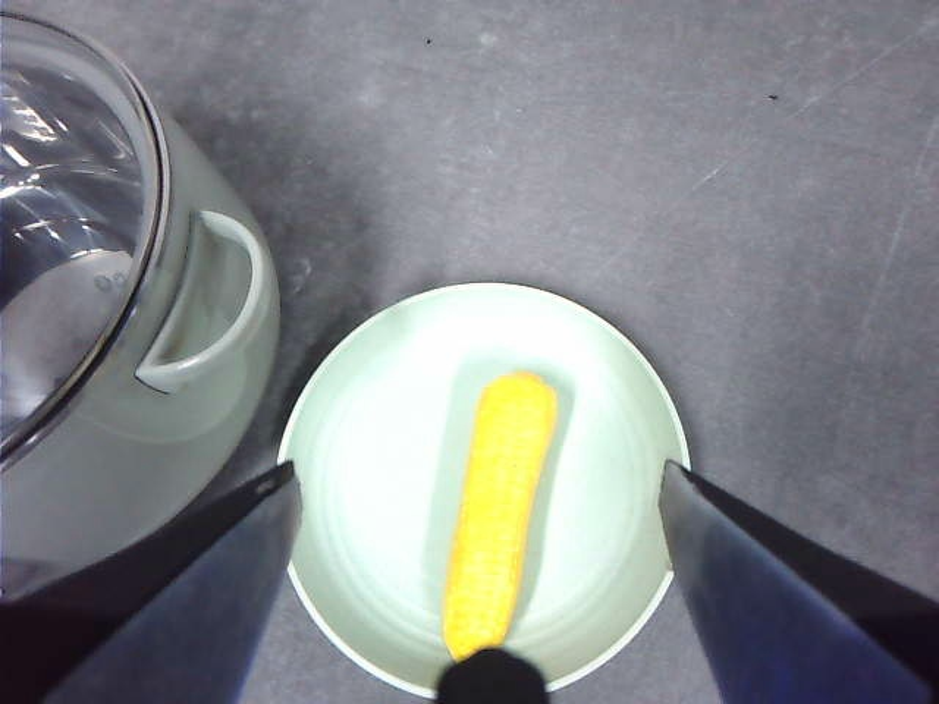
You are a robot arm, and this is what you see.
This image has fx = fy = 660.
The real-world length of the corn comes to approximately 0.128 m.
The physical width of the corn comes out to 0.031 m.
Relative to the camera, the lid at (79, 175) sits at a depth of 0.359 m.
